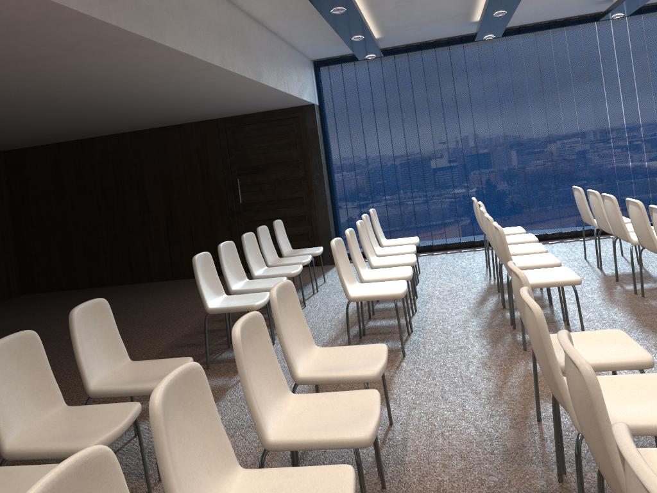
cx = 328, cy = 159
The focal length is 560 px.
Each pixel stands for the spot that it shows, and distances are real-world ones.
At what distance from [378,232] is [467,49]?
3173mm

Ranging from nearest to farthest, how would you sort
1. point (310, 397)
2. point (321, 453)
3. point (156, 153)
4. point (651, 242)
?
point (310, 397), point (321, 453), point (651, 242), point (156, 153)

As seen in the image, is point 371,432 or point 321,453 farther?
point 321,453

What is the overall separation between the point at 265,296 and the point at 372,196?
4036mm

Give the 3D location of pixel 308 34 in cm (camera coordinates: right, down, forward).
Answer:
(-25, -156, 704)

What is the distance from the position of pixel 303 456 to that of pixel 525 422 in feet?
3.92

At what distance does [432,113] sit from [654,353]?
5149mm

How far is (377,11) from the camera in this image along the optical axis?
6338 millimetres

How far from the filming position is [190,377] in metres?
1.90

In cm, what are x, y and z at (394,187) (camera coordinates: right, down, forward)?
(100, 43, 856)

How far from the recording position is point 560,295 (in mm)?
4571

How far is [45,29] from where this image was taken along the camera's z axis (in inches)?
124

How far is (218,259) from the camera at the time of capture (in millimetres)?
8846

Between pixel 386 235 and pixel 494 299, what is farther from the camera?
pixel 386 235

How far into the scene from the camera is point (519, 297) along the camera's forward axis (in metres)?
2.69

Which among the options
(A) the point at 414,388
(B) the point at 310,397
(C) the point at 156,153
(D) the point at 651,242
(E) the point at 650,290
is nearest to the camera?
(B) the point at 310,397

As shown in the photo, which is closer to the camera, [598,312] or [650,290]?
[598,312]

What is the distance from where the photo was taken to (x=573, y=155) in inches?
317

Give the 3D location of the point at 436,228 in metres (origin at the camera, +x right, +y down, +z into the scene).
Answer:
(1.62, 1.03, 8.43)

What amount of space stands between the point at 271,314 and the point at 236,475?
3.15 metres

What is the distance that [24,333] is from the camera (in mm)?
2723

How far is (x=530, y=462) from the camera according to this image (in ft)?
8.63

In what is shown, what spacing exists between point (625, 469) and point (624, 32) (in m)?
8.06
